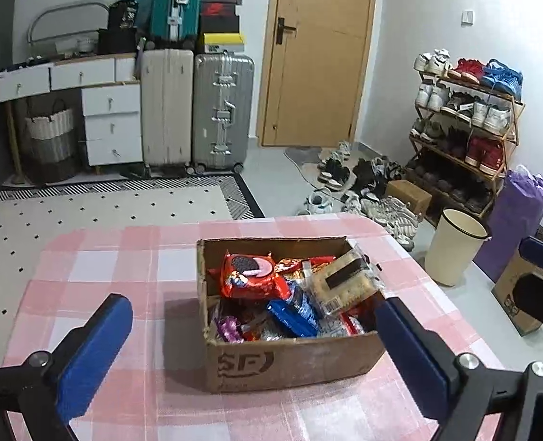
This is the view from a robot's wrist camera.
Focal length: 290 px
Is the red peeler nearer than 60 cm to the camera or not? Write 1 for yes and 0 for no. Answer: I can't see the red peeler here.
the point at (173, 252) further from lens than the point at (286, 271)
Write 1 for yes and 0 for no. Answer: 1
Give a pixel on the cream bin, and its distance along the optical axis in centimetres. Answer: (453, 252), 121 cm
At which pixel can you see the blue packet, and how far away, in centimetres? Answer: (293, 318), 32 cm
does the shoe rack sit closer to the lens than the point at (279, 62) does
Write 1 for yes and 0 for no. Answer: 1
